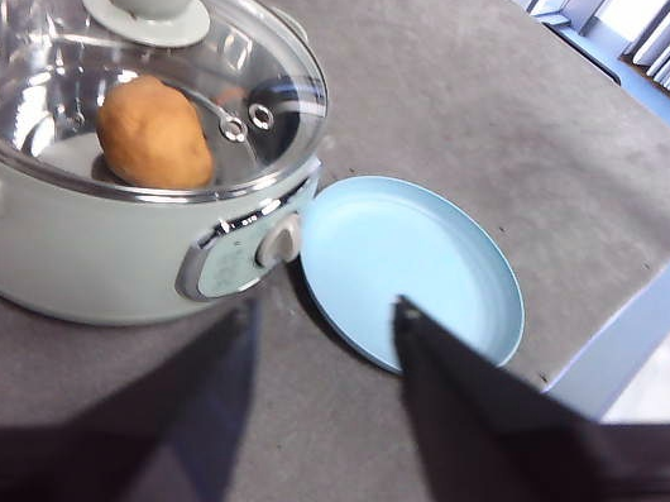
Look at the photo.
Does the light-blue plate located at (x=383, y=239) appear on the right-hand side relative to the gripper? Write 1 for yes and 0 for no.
1
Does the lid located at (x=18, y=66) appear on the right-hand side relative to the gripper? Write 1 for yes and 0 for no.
0
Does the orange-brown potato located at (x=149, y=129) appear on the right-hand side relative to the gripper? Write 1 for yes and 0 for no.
0
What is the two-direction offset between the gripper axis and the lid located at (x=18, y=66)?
left: 19.5 cm; up: 2.3 cm
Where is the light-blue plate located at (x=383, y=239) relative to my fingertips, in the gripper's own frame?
right: 5.0 cm; down: 13.8 cm; forward: 34.4 cm
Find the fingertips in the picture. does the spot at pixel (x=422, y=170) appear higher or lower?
higher
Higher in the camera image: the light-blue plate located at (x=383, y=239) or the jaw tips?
the light-blue plate located at (x=383, y=239)
